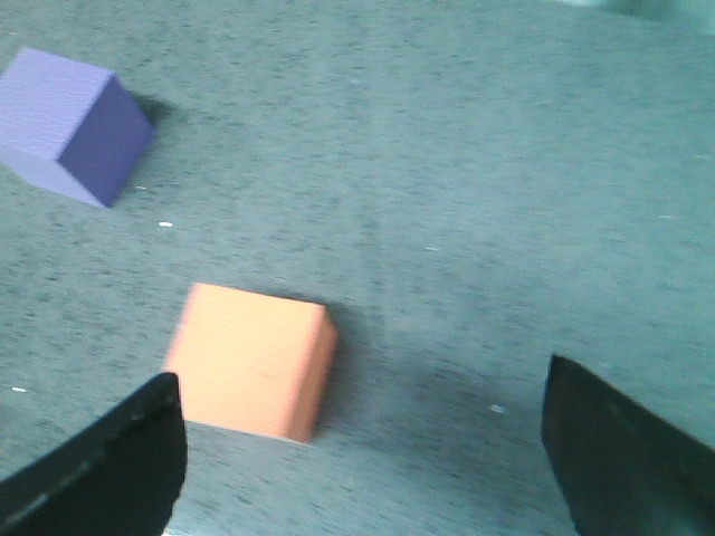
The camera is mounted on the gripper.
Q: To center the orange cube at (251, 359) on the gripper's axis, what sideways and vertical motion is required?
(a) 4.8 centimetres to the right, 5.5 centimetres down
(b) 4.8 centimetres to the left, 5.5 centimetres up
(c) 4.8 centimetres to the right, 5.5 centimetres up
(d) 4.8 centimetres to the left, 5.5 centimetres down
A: (d) 4.8 centimetres to the left, 5.5 centimetres down
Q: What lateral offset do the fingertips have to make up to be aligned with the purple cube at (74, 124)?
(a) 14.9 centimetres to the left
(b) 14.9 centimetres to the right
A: (a) 14.9 centimetres to the left
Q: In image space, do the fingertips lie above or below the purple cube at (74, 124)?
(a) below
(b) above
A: (a) below
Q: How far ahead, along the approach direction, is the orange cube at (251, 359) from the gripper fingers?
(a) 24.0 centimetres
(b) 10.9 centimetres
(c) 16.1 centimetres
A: (b) 10.9 centimetres
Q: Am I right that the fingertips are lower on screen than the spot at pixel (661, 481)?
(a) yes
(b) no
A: (b) no
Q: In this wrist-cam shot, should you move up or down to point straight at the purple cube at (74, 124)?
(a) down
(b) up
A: (b) up
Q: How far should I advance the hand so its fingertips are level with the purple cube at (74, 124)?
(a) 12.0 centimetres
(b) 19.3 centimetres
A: (b) 19.3 centimetres
